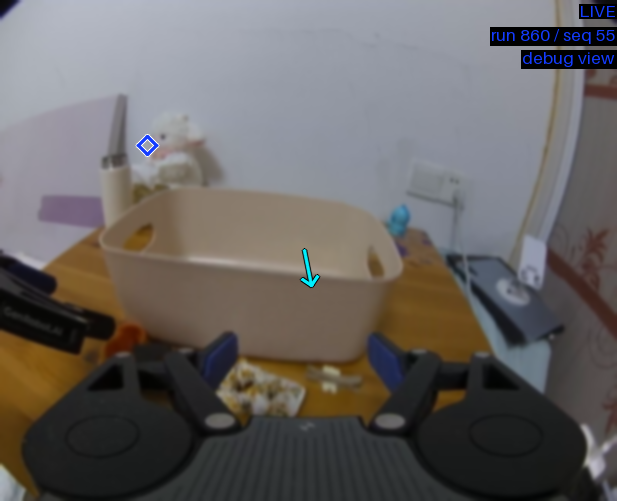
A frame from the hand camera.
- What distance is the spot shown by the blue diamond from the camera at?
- 644 mm
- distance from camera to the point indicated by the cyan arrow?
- 219 mm
